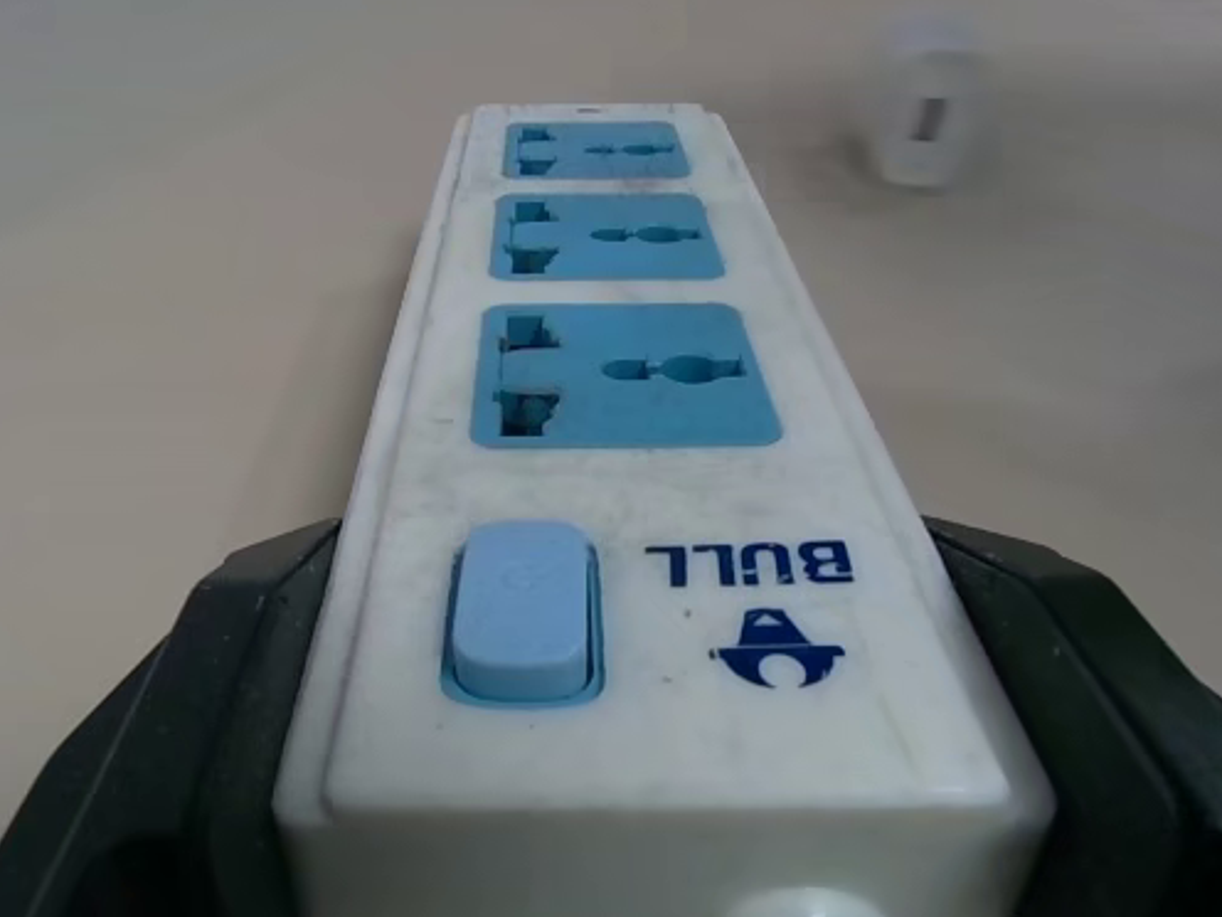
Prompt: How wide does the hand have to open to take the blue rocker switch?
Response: 1.2 cm

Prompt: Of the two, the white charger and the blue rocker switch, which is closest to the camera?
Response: the blue rocker switch

